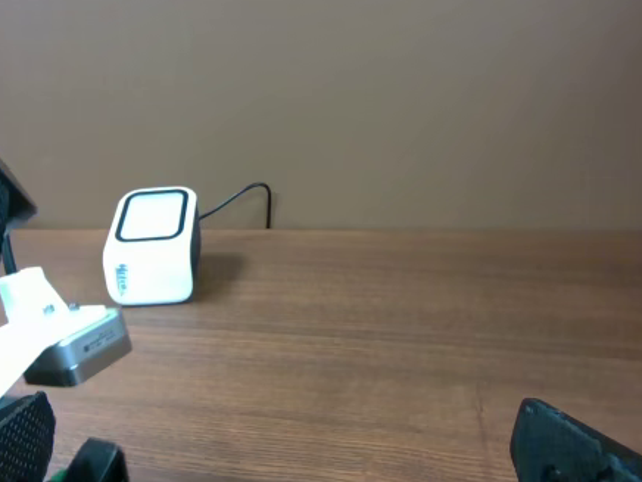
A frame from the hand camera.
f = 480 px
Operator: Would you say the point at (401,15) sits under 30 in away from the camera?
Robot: yes
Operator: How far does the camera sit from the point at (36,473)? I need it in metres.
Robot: 0.084
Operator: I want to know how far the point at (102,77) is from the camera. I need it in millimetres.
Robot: 576
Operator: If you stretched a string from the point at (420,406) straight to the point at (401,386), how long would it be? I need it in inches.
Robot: 0.9
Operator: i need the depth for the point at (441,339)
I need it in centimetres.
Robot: 42.1
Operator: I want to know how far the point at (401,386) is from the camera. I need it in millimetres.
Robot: 369
